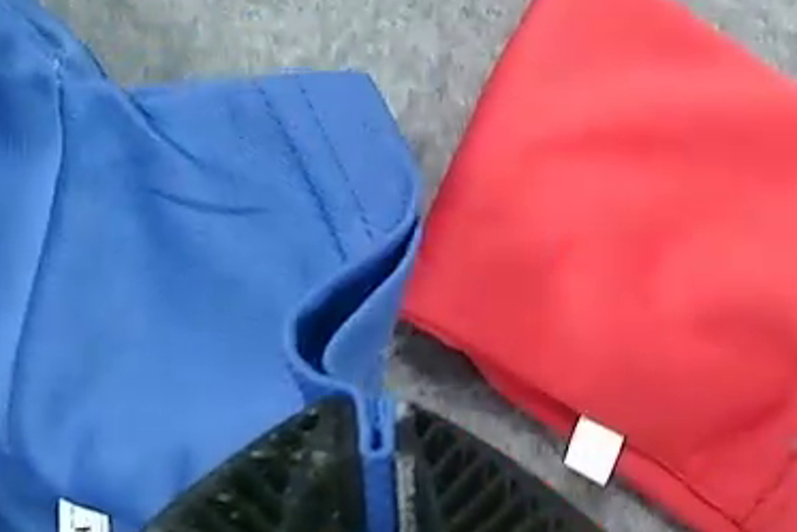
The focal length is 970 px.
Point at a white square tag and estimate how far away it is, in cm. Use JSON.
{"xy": [592, 447], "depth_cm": 26.9}
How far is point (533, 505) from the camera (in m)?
0.11
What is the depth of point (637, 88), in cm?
28.5
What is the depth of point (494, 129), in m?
0.27
